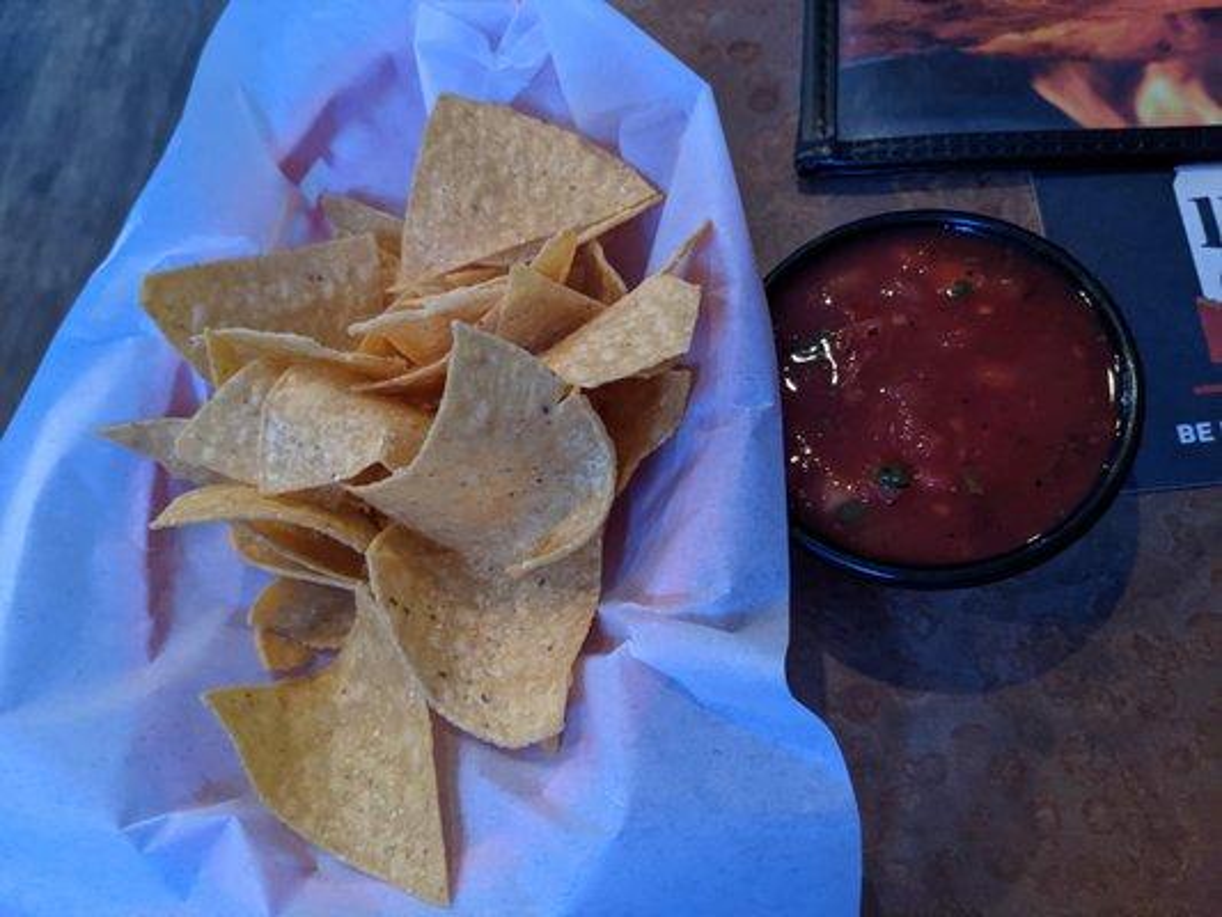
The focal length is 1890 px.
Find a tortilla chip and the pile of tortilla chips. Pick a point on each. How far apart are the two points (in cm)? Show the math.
Tortilla chip: pixel (349, 757), depth: about 54.6 cm
Pile of tortilla chips: pixel (423, 468), depth: about 51.3 cm
Gap in the image plane: about 8.7 cm
Depth gap = 54.6 - 51.3 = 3.3 cm
Total distance = sqrt(gap in the image plane^2 + depth gap^2) = sqrt(8.7^2 + 3.3^2) = 9.3 cm
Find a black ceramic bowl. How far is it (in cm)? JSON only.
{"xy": [1122, 404], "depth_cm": 54.7}
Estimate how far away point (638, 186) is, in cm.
58.1
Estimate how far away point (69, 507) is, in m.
0.572
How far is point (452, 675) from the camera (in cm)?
53.2
